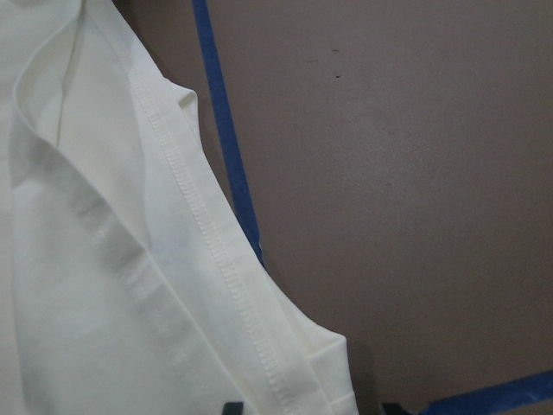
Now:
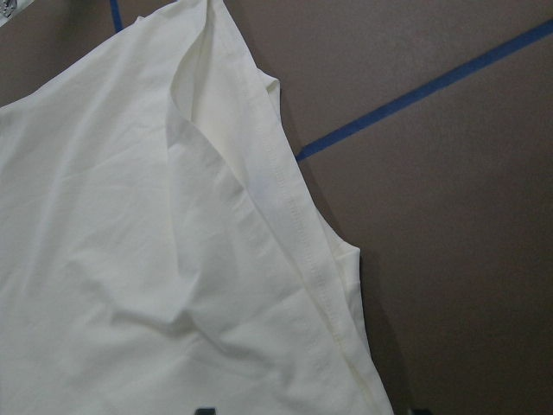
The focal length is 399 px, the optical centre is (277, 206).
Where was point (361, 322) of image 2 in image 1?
out of view
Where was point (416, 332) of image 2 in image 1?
out of view
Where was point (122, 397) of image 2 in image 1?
out of view
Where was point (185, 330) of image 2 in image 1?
out of view
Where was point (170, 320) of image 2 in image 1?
out of view
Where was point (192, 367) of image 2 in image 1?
out of view
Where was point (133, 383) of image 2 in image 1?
out of view
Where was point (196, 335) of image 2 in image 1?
out of view
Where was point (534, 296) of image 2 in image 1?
out of view
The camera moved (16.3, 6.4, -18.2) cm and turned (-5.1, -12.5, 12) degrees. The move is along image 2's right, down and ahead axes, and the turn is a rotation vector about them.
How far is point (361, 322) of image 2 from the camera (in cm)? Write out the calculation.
In image 1: out of view, so can't triangulate
Depth by eye ≈ 26.6 cm
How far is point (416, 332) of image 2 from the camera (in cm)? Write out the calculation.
In image 1: out of view, so can't triangulate
Depth by eye ≈ 25.4 cm
